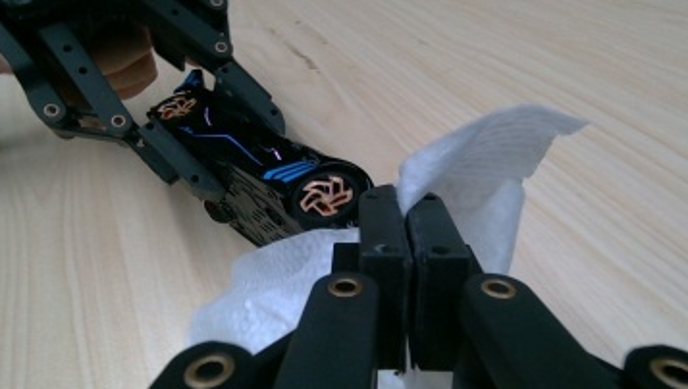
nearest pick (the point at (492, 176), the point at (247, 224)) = the point at (492, 176)
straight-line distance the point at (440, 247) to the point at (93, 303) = 185 mm
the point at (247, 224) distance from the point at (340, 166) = 74 mm
